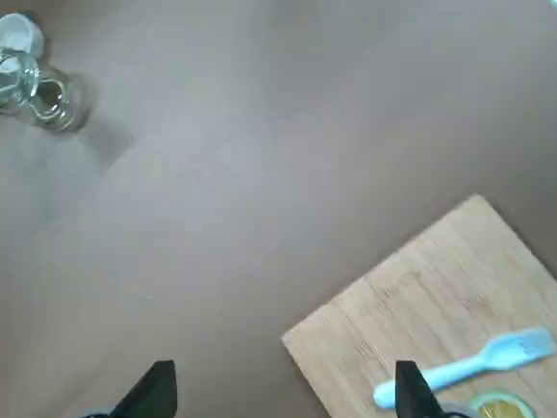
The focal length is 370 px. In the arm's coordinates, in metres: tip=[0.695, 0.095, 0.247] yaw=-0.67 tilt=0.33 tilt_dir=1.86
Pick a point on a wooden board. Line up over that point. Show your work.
Wooden board: at (438, 308)
Going straight down, the gripper lands at: (361, 303)
Gap right in the image ≈ 0.072 m
Gap up in the image ≈ -0.003 m
Image right, in the arm's axes = (cos(yaw), sin(yaw)) = (cos(-0.67), sin(-0.67)) = (0.784, -0.621)
Image up, in the arm's axes = (-sin(yaw), cos(yaw)) = (0.621, 0.784)
Move = gap right · image right + gap up · image up = 0.072 · (0.784, -0.621) + (-0.003) · (0.621, 0.784) = (0.055, -0.047) m
Target = tip + move = (0.695, 0.095) + (0.055, -0.047) = (0.750, 0.048) m
Length of the move = √(0.055² + (-0.047)²) = 0.072 m
Already lined up (within 0.02 m)? 0.072 ≥ 0.02, so no
